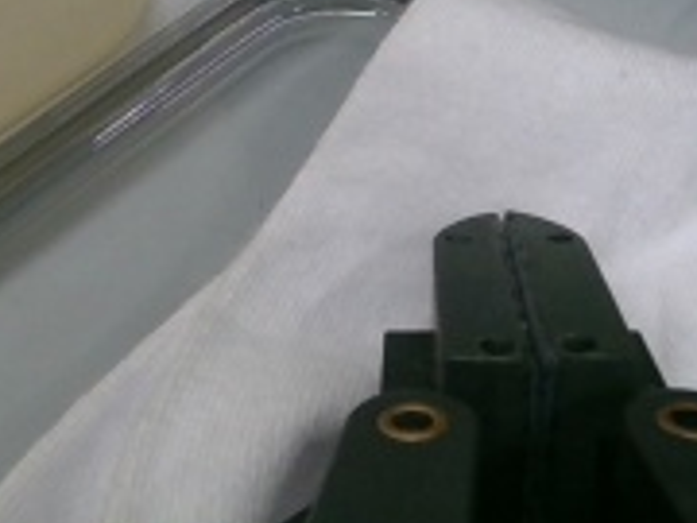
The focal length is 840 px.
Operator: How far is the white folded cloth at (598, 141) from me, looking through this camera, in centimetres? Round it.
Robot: 11 cm
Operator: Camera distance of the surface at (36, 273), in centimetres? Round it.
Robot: 14 cm
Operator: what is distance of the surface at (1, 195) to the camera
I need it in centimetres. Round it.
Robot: 14 cm
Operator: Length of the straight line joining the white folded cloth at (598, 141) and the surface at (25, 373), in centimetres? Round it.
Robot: 9 cm
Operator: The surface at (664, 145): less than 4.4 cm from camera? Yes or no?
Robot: no
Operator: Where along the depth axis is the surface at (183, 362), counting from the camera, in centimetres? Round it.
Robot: 10 cm
